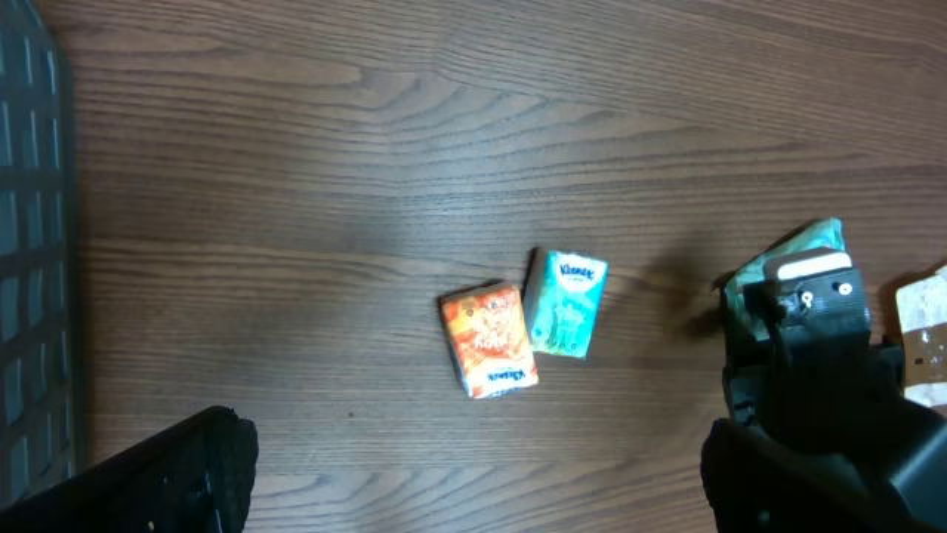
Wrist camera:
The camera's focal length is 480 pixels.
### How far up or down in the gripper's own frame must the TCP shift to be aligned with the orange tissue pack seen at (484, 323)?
10.6 centimetres down.

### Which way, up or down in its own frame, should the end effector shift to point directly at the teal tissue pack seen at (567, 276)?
Down.

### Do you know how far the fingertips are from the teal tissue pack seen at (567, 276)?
Roughly 25.3 centimetres.

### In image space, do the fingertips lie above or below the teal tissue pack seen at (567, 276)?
Below.

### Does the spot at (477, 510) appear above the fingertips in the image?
No.

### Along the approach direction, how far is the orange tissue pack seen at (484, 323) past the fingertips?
Roughly 20.6 centimetres.

